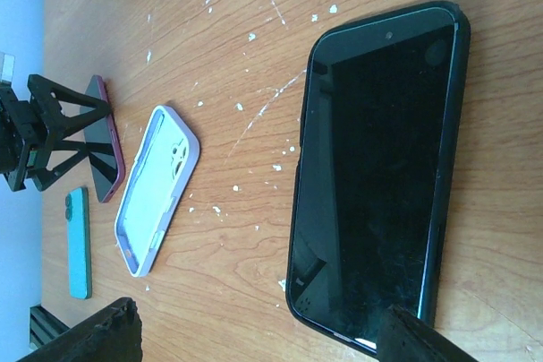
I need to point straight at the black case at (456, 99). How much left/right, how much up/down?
7.4 cm right and 4.5 cm up
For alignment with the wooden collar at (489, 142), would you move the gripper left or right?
I don't see the wooden collar anywhere in the frame.
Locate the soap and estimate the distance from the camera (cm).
I can't see the soap here.
